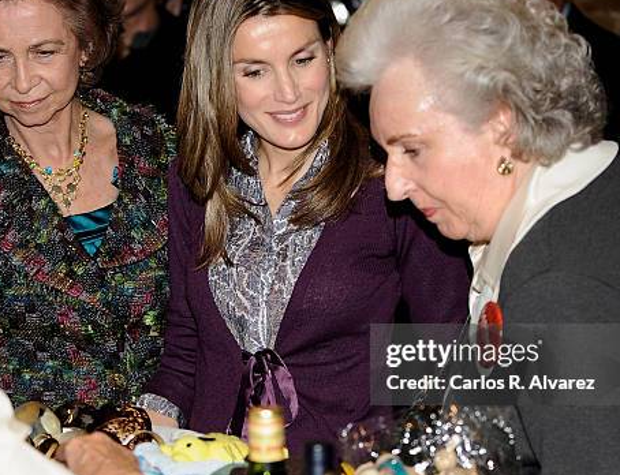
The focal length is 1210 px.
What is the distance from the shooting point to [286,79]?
2.49 m

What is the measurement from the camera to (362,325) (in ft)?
8.42

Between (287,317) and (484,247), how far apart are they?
565 mm

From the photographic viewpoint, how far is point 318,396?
8.36 feet

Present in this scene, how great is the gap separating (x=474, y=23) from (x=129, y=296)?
1198mm

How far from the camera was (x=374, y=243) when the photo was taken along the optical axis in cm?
257

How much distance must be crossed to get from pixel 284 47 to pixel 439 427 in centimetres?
102

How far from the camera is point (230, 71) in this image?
8.32 feet

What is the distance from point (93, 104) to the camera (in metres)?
3.01

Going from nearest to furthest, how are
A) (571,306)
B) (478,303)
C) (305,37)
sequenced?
(571,306)
(478,303)
(305,37)

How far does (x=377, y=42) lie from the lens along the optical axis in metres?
1.97

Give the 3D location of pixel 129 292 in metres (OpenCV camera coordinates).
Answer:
(-0.41, 0.13, 2.77)

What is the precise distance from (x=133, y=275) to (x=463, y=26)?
1166mm

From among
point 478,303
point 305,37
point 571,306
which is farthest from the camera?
point 305,37

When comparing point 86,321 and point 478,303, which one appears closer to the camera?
point 478,303

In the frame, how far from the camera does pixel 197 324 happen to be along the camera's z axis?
2.65 metres

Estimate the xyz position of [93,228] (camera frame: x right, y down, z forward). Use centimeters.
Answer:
(-51, -2, 285)

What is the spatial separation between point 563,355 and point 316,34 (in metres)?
1.09

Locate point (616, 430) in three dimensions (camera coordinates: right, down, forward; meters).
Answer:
(0.42, 0.26, 1.64)

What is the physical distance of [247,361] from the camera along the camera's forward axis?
101 inches

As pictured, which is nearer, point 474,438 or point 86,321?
point 474,438

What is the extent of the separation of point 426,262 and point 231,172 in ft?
1.60

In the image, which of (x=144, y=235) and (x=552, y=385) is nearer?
(x=552, y=385)
